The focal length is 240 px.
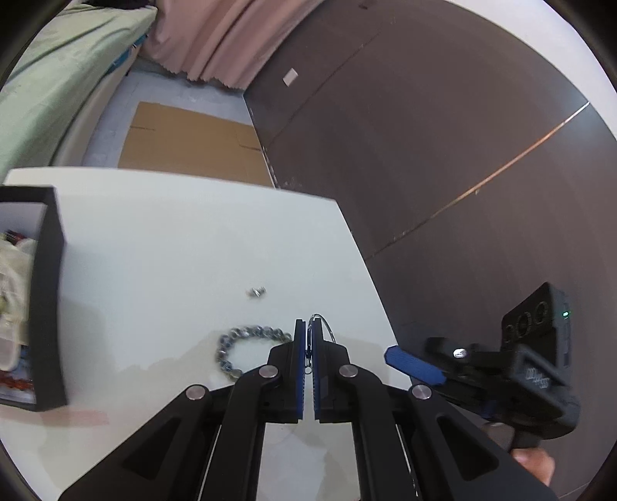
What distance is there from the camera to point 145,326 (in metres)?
0.13

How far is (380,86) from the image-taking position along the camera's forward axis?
24.92 inches

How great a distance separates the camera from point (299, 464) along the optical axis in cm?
14.2

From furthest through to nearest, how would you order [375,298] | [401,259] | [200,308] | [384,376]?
[401,259] → [375,298] → [384,376] → [200,308]

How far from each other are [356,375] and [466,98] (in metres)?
0.77

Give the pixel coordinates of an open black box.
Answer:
(48, 297)

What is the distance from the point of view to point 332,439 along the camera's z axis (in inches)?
6.73

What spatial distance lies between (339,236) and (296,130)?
836 mm

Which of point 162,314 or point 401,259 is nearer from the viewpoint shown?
point 162,314

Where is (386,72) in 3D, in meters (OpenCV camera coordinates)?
(0.278, -0.681, 0.603)

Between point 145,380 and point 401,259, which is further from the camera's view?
point 401,259

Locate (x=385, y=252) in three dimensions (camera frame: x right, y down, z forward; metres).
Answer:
(0.230, -0.034, 0.681)

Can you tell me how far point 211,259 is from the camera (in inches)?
7.39

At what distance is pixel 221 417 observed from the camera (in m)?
0.06

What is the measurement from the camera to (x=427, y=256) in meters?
0.59

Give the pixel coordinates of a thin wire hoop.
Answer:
(328,327)

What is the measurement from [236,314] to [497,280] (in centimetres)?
58.9

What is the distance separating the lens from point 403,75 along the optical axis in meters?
0.56

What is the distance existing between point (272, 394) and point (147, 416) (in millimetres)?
107
